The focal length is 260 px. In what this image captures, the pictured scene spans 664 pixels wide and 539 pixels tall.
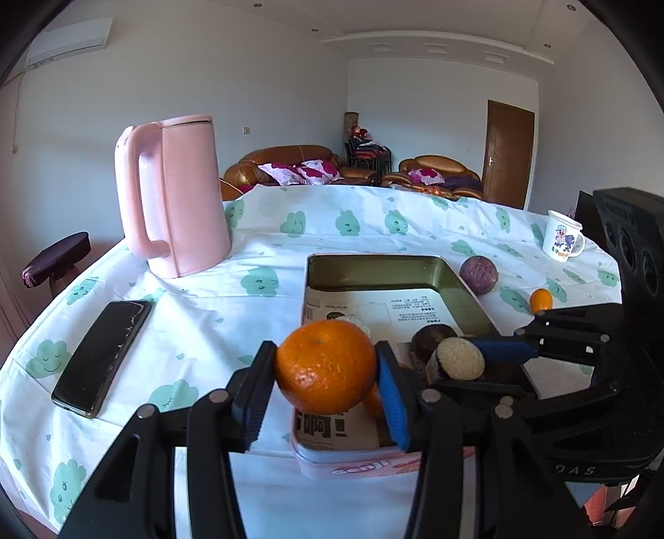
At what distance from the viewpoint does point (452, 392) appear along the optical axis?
114 mm

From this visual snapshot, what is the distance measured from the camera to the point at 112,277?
26.3 centimetres

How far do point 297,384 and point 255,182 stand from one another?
101.86 inches

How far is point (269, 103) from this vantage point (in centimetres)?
256.4

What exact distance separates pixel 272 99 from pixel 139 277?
130.08 inches

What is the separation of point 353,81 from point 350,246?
5047 millimetres

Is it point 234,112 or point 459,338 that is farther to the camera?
point 234,112

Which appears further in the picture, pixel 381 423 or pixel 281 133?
pixel 281 133

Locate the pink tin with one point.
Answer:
(373, 264)

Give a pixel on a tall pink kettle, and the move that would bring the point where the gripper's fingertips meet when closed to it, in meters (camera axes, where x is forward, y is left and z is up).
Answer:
[174,194], offset (0.133, 0.189, 0.147)

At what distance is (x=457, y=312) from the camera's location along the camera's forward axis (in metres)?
0.225

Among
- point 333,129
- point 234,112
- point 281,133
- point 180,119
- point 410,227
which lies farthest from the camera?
point 333,129

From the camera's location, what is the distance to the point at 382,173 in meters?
3.970

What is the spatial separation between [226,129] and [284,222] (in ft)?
8.490

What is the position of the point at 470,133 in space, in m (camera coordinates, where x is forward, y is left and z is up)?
(3.172, -2.439, 2.510)

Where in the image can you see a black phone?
(103, 357)

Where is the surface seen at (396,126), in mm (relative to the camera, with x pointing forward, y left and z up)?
(3764, -1277, 2799)

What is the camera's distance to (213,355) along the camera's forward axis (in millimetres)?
191

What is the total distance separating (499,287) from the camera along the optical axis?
0.293 meters

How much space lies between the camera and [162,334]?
0.689ft

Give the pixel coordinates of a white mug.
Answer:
[562, 241]
